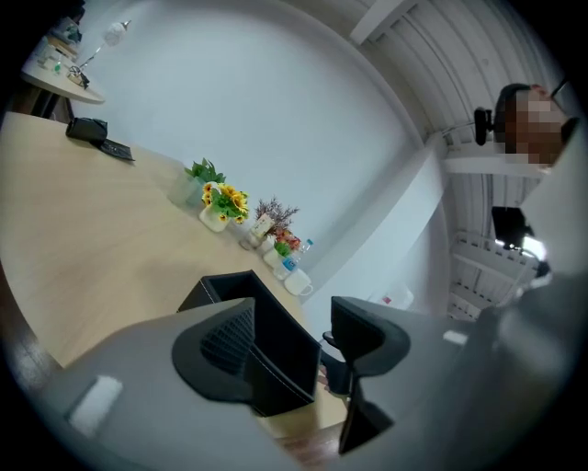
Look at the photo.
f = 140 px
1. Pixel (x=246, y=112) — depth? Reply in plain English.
74.4 centimeters from the camera.
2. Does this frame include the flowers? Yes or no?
Yes.
